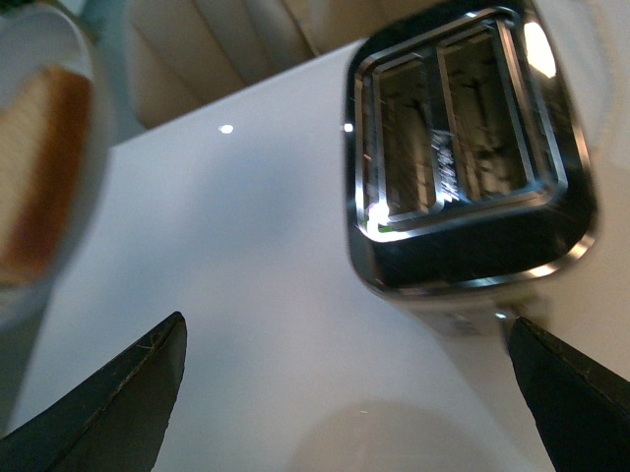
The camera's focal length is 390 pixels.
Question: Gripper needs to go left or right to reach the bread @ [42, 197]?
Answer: Left.

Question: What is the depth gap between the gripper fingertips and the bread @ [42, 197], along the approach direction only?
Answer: Roughly 9.4 cm.

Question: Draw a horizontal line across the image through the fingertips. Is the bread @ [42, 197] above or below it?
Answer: Above.

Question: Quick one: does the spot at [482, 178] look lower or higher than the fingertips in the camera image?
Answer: Higher.

